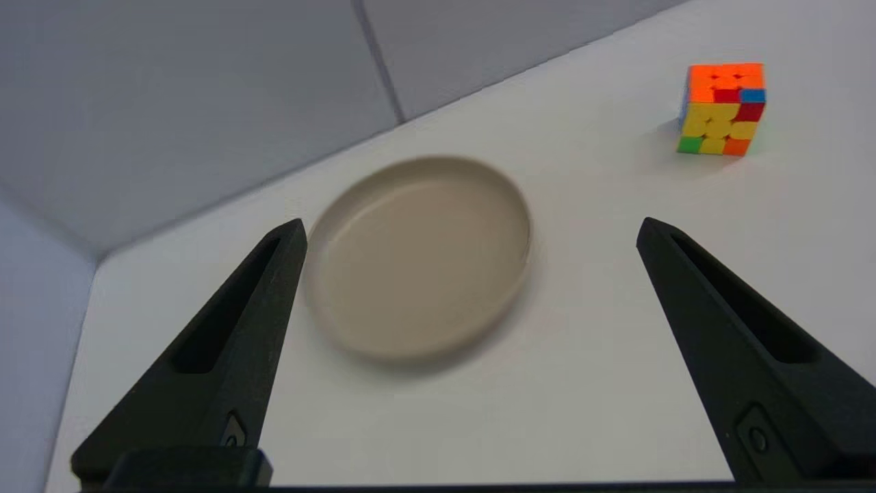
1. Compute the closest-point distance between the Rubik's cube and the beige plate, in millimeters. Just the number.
149
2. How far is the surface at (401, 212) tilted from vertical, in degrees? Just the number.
86
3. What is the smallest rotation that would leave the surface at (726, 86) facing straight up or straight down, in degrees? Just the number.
1
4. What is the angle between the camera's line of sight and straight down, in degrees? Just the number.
40
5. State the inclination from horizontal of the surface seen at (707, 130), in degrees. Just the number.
89
